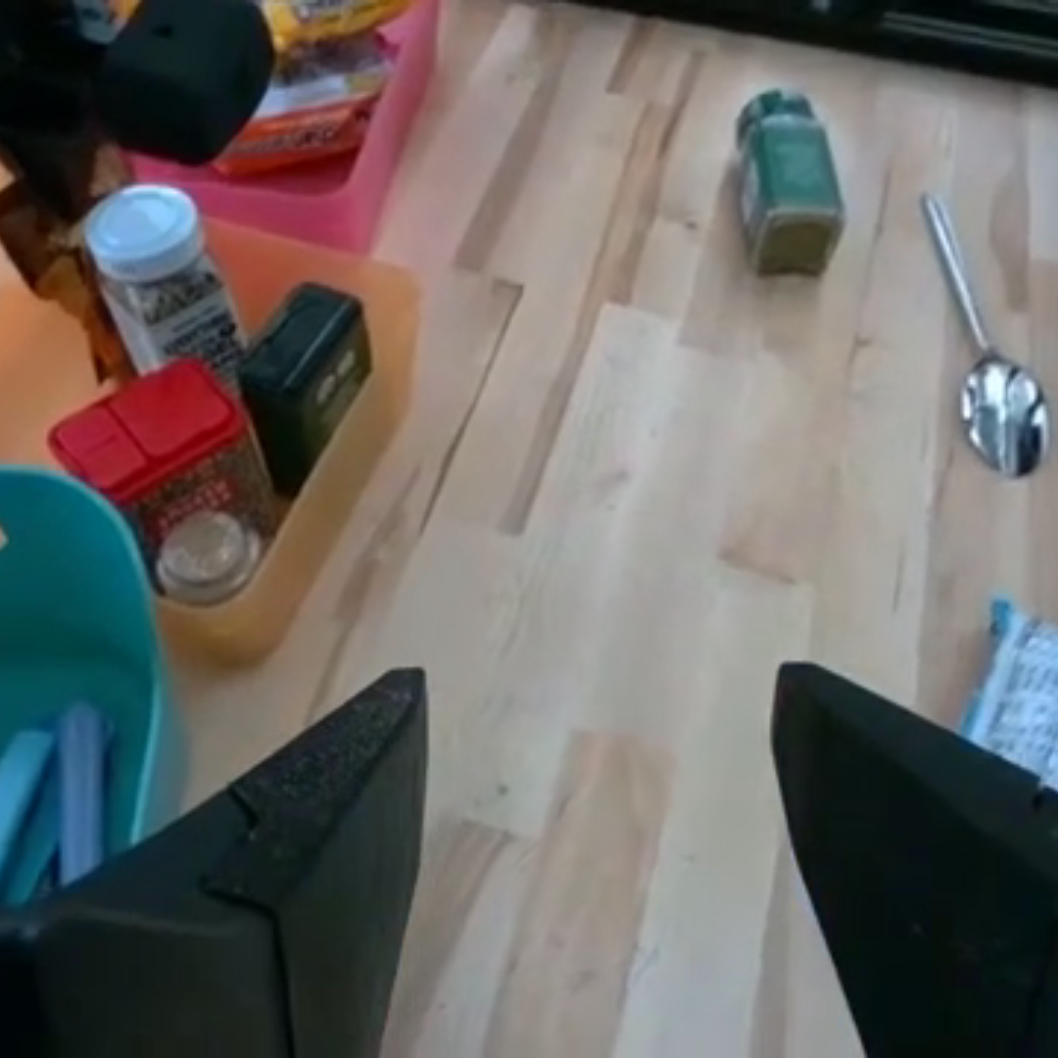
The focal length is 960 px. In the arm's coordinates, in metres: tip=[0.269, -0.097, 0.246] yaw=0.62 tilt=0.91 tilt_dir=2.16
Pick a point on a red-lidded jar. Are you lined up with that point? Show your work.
Red-lidded jar: at (151, 445)
Spot straight below the gripper: (518, 992)
Gap right in the picture ≈ -0.138 m
Gap up in the picture ≈ 0.175 m
Picture right, in the arm's axes = (cos(yaw), sin(yaw)) = (cos(0.62), sin(0.62)) = (0.814, 0.581)
Picture up, in the arm's axes = (-sin(yaw), cos(yaw)) = (-0.581, 0.814)
Move = gap right × picture right + gap up × picture up = -0.138 × (0.814, 0.581) + 0.175 × (-0.581, 0.814) = (-0.214, 0.062) m
Target = tip + move = (0.269, -0.097) + (-0.214, 0.062) = (0.055, -0.035) m
Length of the move = √((-0.214)² + 0.062²) = 0.223 m
Lined up (within 0.02 m)? 0.223 ≥ 0.02, so no
